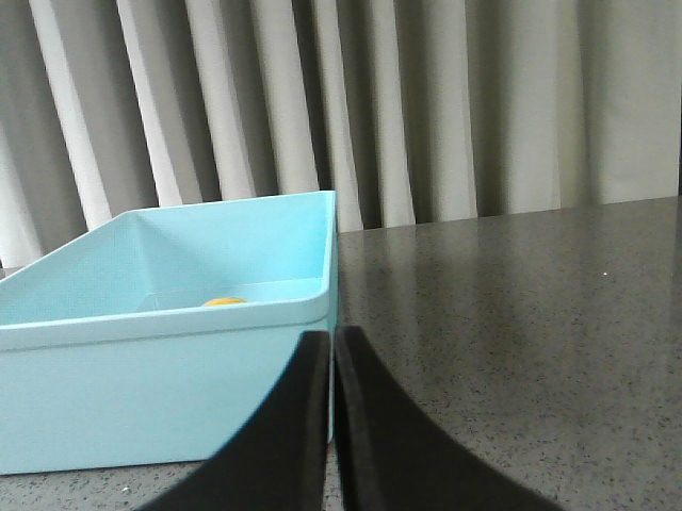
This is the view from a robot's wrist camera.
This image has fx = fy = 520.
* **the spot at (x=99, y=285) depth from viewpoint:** 0.50 m
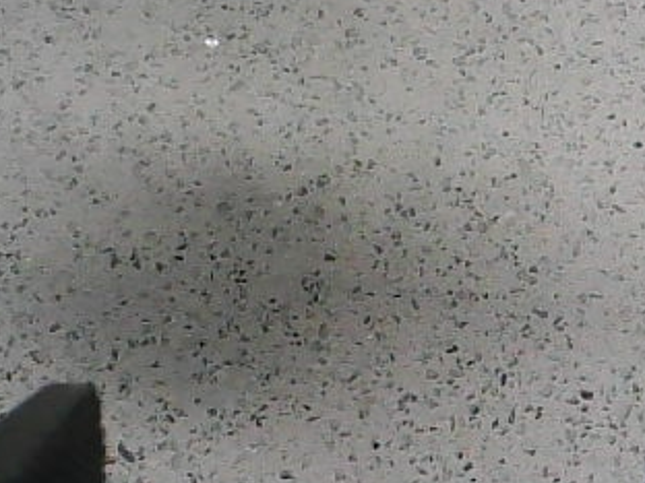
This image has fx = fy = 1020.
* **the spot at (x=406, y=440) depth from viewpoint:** 0.26 m
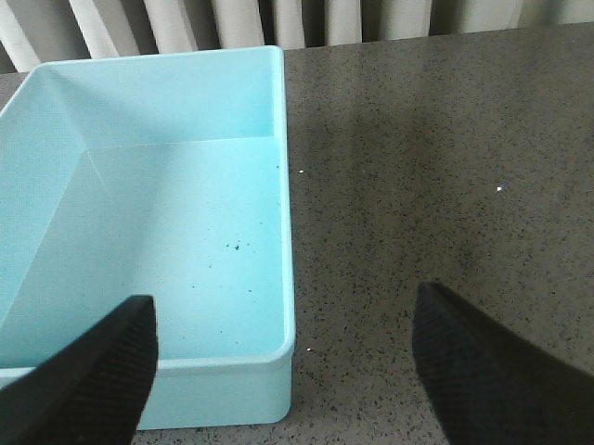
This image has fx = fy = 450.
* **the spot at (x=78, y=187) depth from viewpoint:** 0.46 m
